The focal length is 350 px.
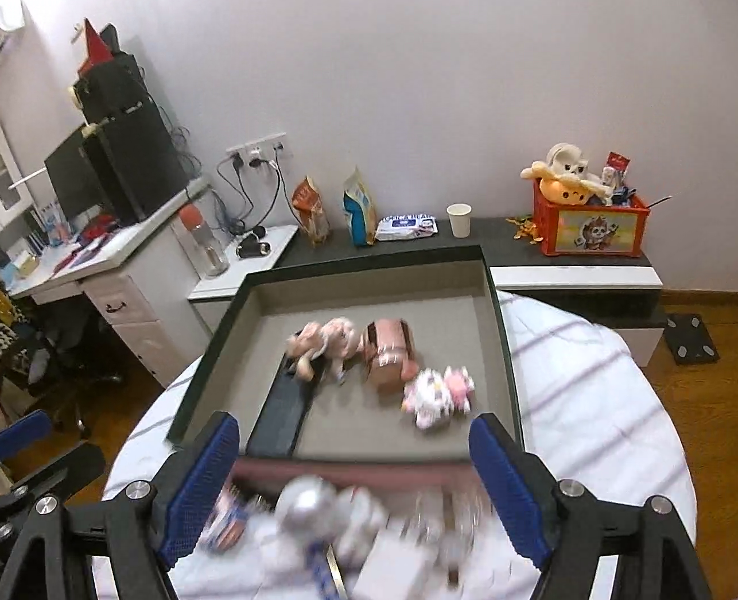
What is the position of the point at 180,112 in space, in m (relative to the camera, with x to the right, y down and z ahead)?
(-0.685, -0.716, 1.047)

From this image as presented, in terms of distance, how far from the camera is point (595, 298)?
80.8 centimetres

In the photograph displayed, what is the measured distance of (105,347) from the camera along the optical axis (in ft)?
4.910

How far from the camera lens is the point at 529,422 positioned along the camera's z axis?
25.6cm

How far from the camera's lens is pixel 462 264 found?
37.4cm

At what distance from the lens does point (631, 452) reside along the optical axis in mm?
204

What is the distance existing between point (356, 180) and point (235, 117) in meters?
0.492

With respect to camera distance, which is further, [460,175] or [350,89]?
[460,175]

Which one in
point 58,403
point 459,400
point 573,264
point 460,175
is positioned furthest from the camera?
point 58,403

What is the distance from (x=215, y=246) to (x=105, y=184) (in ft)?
1.512

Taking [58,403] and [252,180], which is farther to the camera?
[58,403]

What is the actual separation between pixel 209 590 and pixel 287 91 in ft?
3.939

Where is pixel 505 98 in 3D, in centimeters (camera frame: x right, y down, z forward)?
(40.6, -60.1, 87.0)

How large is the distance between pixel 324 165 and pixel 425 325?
3.044 ft

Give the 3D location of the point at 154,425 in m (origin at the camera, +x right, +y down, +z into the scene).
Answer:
(-0.243, 0.139, 0.330)

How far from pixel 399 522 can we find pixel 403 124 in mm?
1052

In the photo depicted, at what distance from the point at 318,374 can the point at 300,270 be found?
0.434 feet

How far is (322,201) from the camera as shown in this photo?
121.7 centimetres

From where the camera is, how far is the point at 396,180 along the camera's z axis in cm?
112.0

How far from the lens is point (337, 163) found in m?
1.118

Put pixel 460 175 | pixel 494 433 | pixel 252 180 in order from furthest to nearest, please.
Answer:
pixel 252 180, pixel 460 175, pixel 494 433

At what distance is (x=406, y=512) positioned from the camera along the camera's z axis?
221 millimetres

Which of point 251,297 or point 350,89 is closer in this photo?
point 251,297
